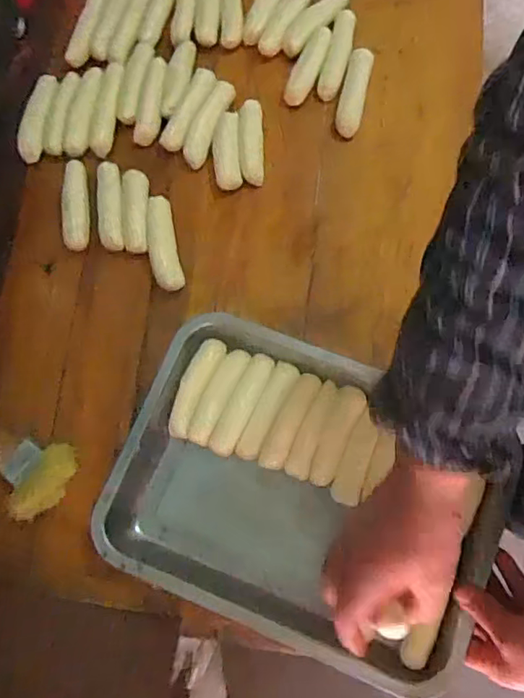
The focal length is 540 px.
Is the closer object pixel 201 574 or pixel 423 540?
pixel 423 540

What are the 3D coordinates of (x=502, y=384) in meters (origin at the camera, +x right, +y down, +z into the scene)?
(0.146, 0.022, 0.325)

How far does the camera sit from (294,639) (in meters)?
0.455

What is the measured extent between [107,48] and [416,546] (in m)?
0.673

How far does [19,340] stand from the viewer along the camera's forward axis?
64.0 centimetres

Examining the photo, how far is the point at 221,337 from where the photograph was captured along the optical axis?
0.555m

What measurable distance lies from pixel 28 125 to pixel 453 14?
1.814 ft

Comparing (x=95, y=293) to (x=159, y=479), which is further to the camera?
(x=95, y=293)

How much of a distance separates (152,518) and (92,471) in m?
0.127

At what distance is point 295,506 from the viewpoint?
546 mm

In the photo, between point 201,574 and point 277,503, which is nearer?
point 201,574

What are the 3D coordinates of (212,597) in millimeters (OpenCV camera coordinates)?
(-44, 222, 478)

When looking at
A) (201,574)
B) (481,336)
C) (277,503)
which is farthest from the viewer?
(277,503)

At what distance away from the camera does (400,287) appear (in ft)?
1.939

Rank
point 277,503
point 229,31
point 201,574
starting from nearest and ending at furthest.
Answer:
point 201,574, point 277,503, point 229,31

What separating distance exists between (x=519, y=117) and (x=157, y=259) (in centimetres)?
41.0

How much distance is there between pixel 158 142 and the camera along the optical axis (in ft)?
2.135

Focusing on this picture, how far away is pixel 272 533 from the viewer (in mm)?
530

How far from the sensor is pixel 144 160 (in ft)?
2.099

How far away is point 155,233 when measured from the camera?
612 millimetres

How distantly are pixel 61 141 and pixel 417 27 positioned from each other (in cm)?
46.1

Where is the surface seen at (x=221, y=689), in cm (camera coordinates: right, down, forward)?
(-7.5, 62.8, 97.6)

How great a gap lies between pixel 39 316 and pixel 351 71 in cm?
46.5
